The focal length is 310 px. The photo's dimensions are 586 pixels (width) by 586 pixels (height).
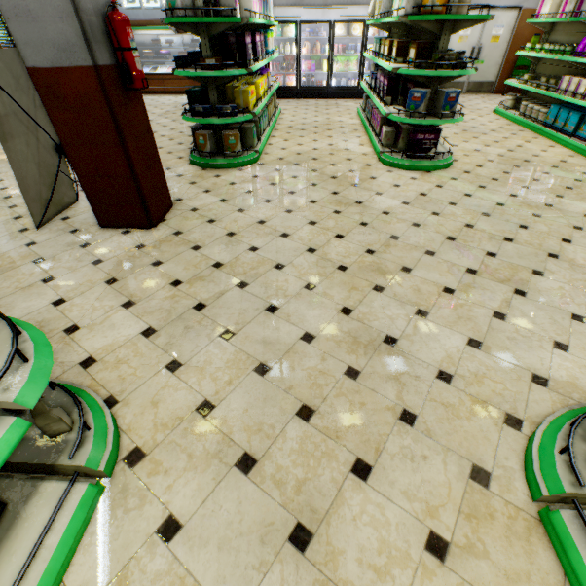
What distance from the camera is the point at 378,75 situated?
635 centimetres

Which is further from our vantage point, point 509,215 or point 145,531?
point 509,215

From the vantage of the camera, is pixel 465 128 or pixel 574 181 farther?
pixel 465 128

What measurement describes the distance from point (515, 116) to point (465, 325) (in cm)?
812

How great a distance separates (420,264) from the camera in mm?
3118

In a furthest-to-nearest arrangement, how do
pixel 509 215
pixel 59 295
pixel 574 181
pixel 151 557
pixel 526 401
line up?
pixel 574 181 → pixel 509 215 → pixel 59 295 → pixel 526 401 → pixel 151 557

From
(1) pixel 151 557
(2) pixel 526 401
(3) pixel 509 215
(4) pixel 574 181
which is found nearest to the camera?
(1) pixel 151 557

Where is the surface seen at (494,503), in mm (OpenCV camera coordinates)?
(1002, 1051, 1510)

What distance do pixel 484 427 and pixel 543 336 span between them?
41.9 inches

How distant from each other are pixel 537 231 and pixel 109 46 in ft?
15.8

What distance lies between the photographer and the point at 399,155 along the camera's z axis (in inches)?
212

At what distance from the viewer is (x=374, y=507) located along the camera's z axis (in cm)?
151

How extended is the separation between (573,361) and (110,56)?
180 inches

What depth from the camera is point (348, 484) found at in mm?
1595

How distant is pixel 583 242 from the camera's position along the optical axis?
3.38 meters

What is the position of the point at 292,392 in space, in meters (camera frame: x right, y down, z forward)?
(0.00, 0.65, 2.02)

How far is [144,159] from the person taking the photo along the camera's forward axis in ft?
11.6

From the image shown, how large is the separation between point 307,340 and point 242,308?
65 cm

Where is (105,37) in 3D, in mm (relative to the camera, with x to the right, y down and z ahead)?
(-1664, -2269, 2853)

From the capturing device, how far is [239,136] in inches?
208

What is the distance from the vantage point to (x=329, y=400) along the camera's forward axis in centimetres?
197

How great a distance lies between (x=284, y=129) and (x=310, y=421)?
7.28 meters
